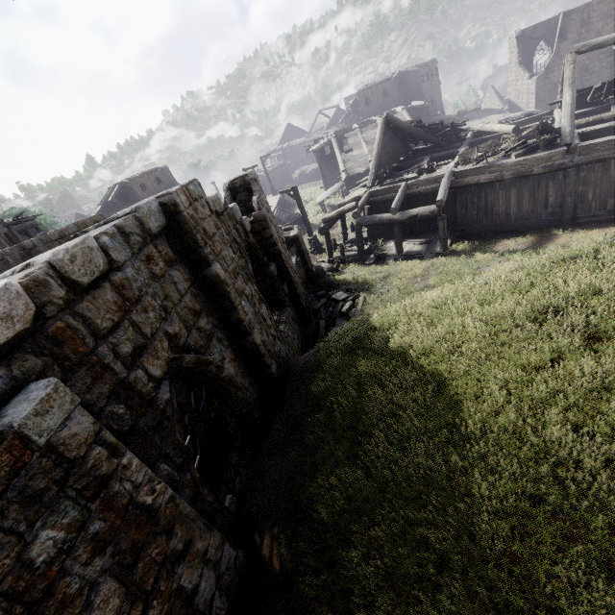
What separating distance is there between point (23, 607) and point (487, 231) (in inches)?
747

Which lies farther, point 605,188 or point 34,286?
point 605,188

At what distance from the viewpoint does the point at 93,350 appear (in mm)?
3189

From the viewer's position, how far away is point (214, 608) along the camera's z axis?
3.38 meters

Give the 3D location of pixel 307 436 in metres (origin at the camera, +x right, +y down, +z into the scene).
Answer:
(0.01, 2.01, 4.77)

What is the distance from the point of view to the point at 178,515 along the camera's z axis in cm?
324

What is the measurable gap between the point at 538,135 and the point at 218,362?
16514 millimetres

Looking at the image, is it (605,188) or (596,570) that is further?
(605,188)

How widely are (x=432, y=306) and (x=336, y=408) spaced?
2818mm

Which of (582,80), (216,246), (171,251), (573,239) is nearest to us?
(171,251)

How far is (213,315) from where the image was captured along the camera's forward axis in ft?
18.9

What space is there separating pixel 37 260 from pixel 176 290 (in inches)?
75.3

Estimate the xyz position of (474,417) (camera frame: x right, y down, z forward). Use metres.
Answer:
(1.91, 1.26, 3.53)

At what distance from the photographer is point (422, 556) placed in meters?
2.86

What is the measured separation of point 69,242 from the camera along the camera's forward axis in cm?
324

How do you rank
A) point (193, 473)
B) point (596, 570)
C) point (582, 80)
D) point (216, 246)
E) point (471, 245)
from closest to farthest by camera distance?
point (596, 570) < point (193, 473) < point (216, 246) < point (471, 245) < point (582, 80)

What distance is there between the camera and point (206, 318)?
547 cm

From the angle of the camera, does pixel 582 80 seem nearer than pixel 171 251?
No

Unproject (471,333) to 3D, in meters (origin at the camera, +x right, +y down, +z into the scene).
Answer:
(2.39, 0.39, 4.48)

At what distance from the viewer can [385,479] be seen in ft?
11.6

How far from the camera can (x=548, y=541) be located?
255cm

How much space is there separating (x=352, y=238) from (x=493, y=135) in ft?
34.6

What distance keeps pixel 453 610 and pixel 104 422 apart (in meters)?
3.52
